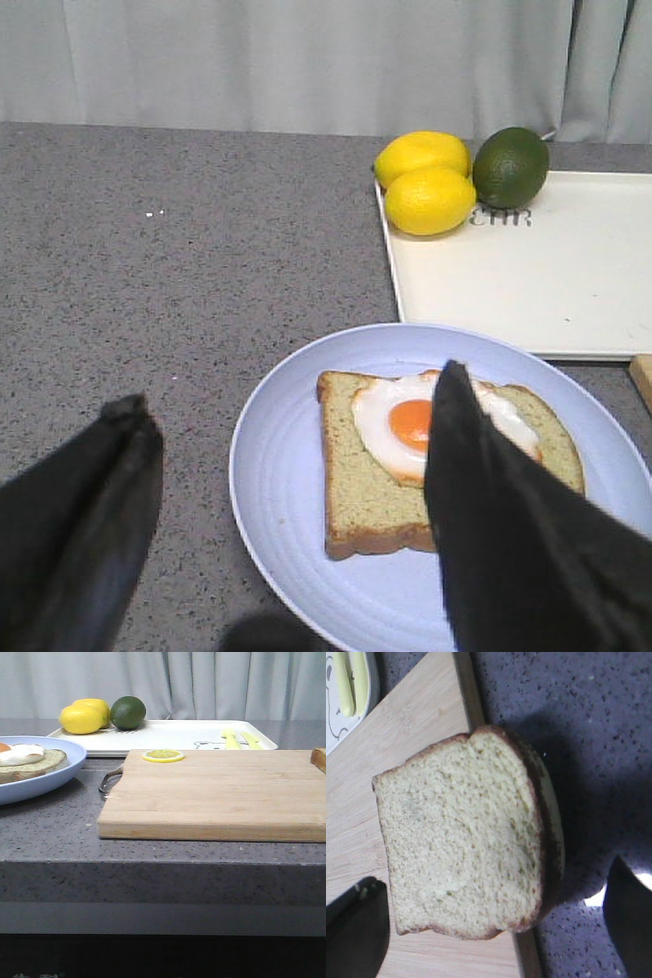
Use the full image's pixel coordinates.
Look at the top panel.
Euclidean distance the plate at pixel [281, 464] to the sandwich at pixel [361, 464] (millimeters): 47
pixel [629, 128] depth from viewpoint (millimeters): 753
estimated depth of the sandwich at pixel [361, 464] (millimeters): 366
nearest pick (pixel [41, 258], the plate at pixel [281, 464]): plate at pixel [281, 464]
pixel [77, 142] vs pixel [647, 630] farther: pixel [77, 142]
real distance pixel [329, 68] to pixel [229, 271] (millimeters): 287
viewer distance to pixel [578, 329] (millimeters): 500
